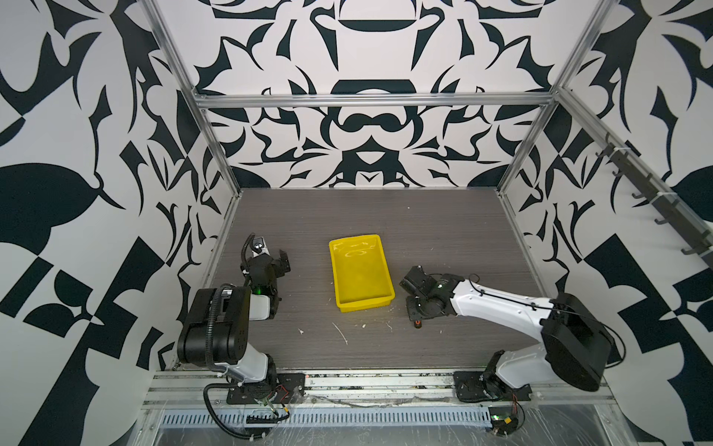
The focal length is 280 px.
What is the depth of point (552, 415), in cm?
71.3
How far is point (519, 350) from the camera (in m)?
0.611
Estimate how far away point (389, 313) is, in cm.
89.0
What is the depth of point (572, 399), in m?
0.736
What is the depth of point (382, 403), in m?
0.731
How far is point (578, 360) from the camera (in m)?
0.422
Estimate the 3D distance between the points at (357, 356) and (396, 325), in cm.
15.1
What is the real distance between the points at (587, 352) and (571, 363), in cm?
3.2
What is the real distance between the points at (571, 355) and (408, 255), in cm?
62.2
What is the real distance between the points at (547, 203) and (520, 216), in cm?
19.1
